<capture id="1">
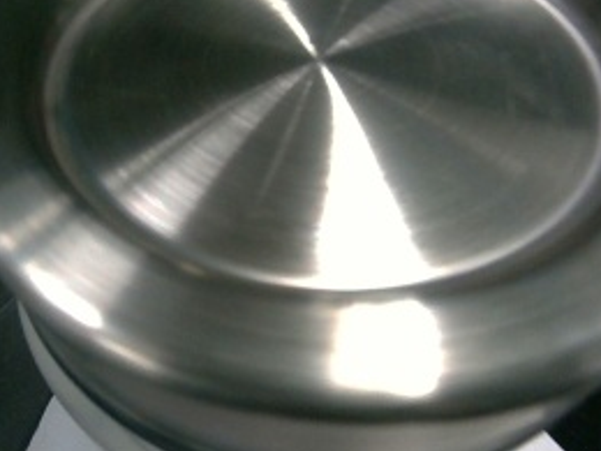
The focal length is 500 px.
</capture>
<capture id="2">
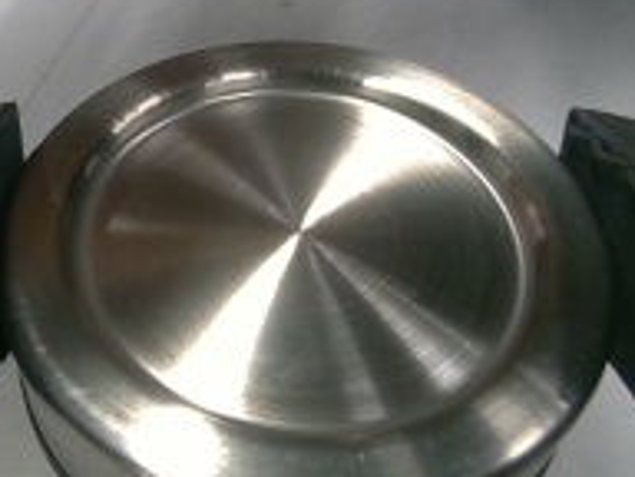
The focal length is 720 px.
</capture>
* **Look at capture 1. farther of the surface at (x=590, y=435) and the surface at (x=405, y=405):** The surface at (x=590, y=435)
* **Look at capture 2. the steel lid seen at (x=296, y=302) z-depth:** 0.081 metres
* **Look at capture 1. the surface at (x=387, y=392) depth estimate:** 0.053 metres
